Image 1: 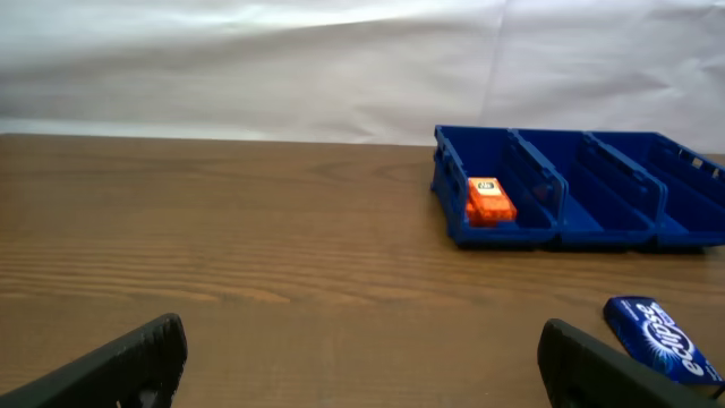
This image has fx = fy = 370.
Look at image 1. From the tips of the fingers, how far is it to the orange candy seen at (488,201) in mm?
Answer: The fingertips are 322mm from the orange candy seen at (488,201).
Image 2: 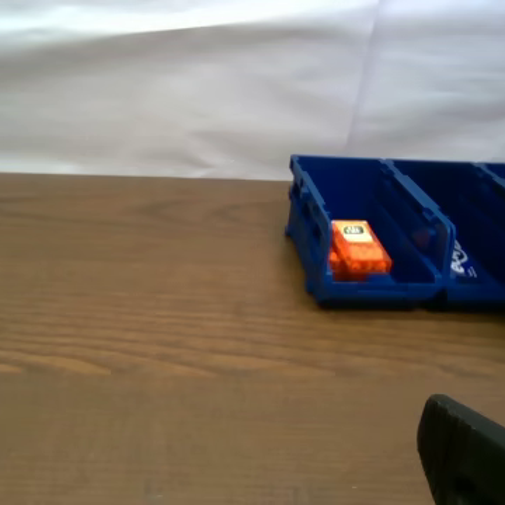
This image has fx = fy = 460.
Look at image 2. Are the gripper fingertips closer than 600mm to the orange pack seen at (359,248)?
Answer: Yes
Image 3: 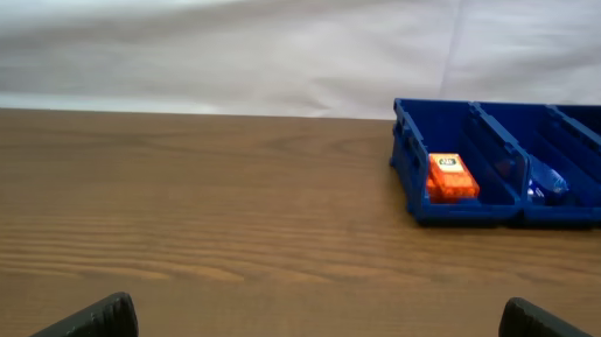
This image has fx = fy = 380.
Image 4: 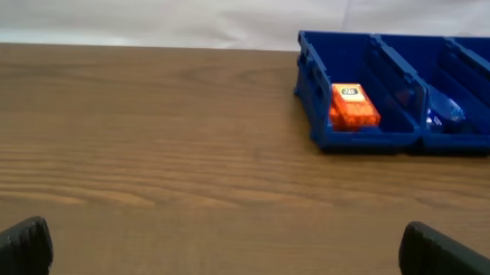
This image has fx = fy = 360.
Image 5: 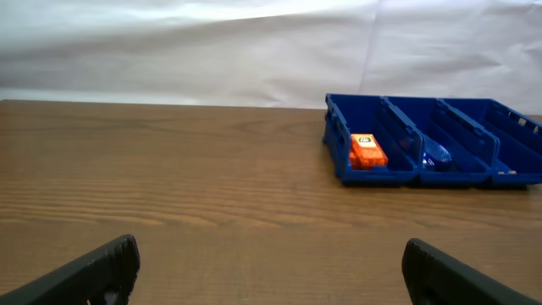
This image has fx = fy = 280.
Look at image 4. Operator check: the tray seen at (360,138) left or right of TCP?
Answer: My answer: right.
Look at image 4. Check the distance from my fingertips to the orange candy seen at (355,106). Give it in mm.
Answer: Around 324mm, I'd say.
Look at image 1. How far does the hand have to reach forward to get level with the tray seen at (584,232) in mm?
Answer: Around 255mm forward.
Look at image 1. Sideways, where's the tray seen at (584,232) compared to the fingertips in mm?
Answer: About 211mm to the right, I think.
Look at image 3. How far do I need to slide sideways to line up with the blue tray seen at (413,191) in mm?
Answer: It comes to 87mm to the right.
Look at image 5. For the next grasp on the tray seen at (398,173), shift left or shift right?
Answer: That's right.
